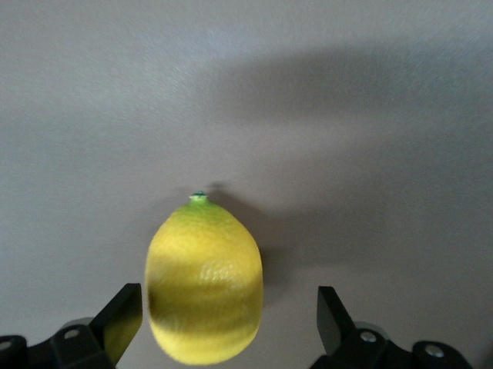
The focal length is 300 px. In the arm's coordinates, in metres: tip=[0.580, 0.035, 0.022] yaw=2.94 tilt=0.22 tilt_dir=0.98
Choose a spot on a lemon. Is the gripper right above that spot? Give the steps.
Lemon: at (204, 284)
Going straight down, the gripper lands at: (230, 300)
Offset right in the picture ≈ -0.008 m
Offset up in the picture ≈ 0.027 m
Picture right, in the arm's axes = (cos(yaw), sin(yaw)) = (cos(2.94), sin(2.94)) = (-0.980, 0.200)
Picture up, in the arm's axes = (-sin(yaw), cos(yaw)) = (-0.200, -0.980)
Move = offset right × picture right + offset up × picture up = -0.008 × (-0.980, 0.200) + 0.027 × (-0.200, -0.980) = (0.002, -0.028) m
Target = tip + move = (0.580, 0.035) + (0.002, -0.028) = (0.582, 0.007) m
Distance to move = √(0.002² + (-0.028)²) = 0.028 m
Lined up (within 0.02 m)? 0.028 ≥ 0.02, so no
